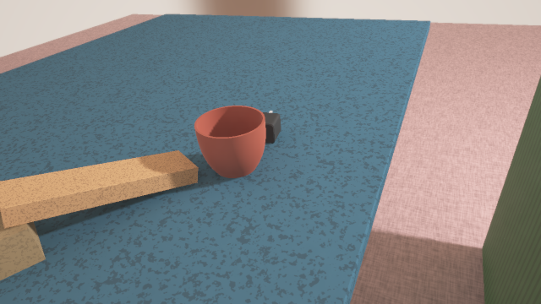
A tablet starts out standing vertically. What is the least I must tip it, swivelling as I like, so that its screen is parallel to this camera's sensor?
around 32°
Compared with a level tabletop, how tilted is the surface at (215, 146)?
around 88°
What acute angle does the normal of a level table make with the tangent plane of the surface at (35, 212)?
around 0°
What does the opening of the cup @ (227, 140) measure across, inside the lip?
around 0.085 m
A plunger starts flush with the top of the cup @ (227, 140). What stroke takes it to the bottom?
around 0.066 m
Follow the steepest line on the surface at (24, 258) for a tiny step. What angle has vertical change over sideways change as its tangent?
around 90°
